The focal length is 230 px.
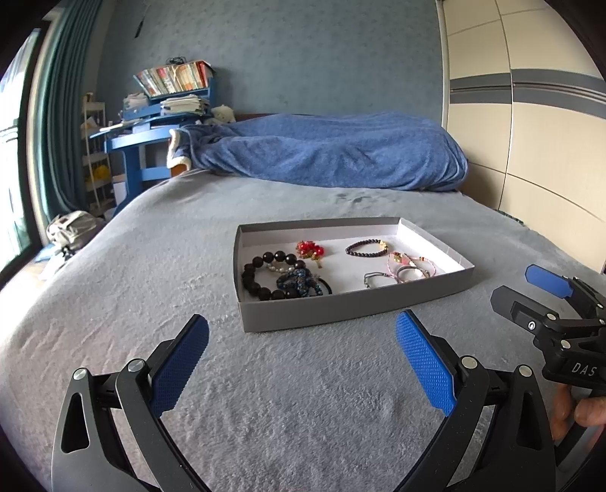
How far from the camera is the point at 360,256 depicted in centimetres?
34.1

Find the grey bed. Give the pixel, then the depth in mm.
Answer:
(152, 265), 285 mm

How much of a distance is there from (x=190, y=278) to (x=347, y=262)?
0.214 m

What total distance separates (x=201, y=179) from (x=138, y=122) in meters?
0.894

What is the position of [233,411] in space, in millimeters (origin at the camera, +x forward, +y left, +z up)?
(129, 49, -113)

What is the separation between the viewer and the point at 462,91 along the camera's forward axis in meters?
1.272

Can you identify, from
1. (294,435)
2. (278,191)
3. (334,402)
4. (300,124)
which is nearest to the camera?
(294,435)

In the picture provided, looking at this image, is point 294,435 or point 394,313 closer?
point 294,435

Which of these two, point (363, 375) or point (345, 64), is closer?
point (363, 375)

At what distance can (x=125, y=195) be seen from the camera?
1.416m

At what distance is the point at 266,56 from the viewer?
129.3cm

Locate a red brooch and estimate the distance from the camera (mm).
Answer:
[310,250], 340 mm

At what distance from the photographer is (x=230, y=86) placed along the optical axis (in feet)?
4.518

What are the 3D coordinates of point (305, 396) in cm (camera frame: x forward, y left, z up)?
(14.6, -0.1, -10.6)

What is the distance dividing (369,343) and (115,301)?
11.22 inches

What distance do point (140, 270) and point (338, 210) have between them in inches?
17.16

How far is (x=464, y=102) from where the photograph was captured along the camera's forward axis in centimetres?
129.2

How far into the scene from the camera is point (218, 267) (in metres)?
0.300

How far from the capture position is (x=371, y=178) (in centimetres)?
91.9
